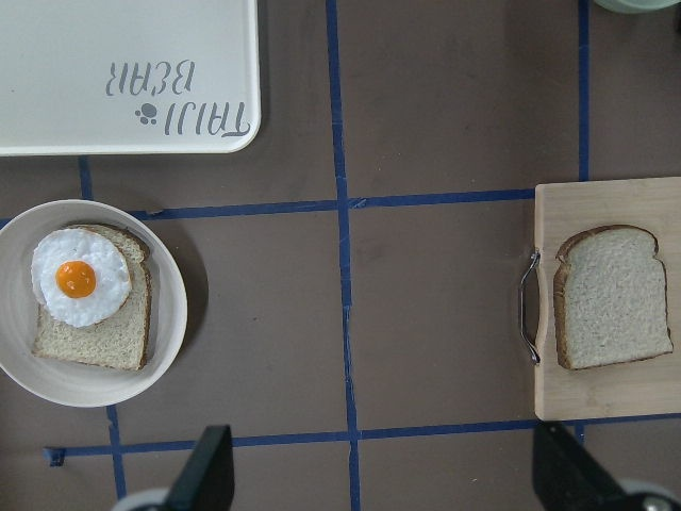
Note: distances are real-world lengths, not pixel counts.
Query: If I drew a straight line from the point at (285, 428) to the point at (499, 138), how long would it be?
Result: 0.360 m
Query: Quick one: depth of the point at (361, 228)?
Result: That's 0.486 m.
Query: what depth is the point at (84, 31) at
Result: Approximately 0.454 m.
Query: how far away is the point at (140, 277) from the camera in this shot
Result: Close to 0.471 m.
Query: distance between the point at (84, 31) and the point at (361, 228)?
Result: I'd say 0.315 m.
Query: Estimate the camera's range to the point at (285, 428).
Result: Roughly 0.510 m from the viewpoint.
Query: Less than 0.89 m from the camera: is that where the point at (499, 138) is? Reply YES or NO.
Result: YES
